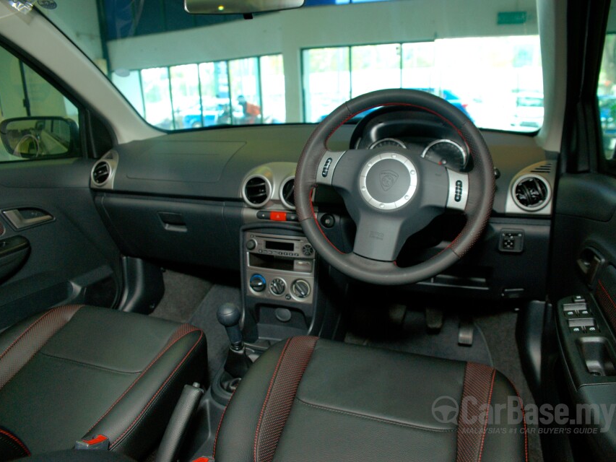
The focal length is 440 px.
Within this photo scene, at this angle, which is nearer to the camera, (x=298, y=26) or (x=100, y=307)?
(x=100, y=307)

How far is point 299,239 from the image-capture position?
1.96 m

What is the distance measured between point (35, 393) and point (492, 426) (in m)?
1.32

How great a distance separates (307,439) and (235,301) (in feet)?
5.72

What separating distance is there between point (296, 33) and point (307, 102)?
252cm

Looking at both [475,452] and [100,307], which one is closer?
[475,452]

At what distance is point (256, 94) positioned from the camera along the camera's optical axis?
318 centimetres

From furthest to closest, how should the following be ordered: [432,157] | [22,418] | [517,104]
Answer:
[517,104] → [432,157] → [22,418]

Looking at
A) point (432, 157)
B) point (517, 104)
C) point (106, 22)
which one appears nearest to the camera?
point (432, 157)

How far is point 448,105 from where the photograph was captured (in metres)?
1.25

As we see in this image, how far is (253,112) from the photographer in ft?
9.64

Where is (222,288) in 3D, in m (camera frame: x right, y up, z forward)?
(-0.55, -0.37, 2.85)

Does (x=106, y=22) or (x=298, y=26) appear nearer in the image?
(x=106, y=22)

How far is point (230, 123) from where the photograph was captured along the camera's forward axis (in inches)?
108

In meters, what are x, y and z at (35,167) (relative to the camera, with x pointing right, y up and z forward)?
(-1.33, 0.31, 2.20)

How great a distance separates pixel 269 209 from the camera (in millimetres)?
1974

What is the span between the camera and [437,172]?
4.35 ft

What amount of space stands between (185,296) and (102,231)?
0.64 m

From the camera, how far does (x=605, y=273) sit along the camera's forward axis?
4.25 feet

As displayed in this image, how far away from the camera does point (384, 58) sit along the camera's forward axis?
121 inches

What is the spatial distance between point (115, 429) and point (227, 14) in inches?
64.7

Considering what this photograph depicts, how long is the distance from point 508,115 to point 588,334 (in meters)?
1.16

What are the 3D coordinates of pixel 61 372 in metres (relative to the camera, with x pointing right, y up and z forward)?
(-0.79, -0.46, 1.45)
